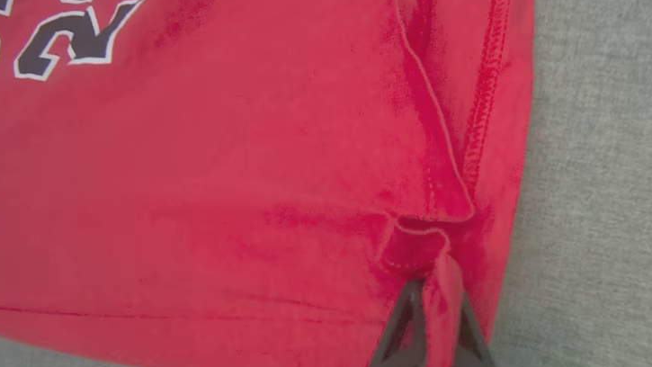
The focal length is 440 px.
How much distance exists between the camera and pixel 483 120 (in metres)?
0.127

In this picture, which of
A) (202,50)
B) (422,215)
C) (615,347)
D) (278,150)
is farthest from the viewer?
(202,50)

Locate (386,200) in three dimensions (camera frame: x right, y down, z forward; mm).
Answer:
(18, 5, 132)

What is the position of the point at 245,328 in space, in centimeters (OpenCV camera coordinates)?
(-2.5, 4.6, 14.4)

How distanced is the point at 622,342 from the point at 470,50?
9.6 cm

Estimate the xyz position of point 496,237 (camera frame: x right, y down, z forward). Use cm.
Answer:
(4.7, 1.4, 11.6)

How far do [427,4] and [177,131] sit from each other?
0.098 meters

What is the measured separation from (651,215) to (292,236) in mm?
103

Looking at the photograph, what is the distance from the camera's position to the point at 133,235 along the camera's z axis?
6.62 inches

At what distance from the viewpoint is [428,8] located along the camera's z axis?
15.1 centimetres

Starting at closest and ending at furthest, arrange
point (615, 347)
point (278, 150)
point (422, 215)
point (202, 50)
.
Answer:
point (615, 347) → point (422, 215) → point (278, 150) → point (202, 50)

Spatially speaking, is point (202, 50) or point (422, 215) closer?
point (422, 215)

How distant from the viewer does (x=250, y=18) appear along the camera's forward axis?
183 millimetres

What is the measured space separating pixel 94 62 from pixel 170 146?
5.9 centimetres

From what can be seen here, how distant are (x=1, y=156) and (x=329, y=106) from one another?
0.142 m

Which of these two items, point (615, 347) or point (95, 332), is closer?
point (615, 347)

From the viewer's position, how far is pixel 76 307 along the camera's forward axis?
0.173m

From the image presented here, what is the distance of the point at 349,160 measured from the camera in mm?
143

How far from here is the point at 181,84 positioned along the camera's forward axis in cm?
18.5

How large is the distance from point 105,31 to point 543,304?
0.652ft

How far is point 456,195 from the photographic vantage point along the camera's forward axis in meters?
0.122

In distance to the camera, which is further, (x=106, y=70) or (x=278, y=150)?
(x=106, y=70)

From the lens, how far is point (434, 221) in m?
0.122
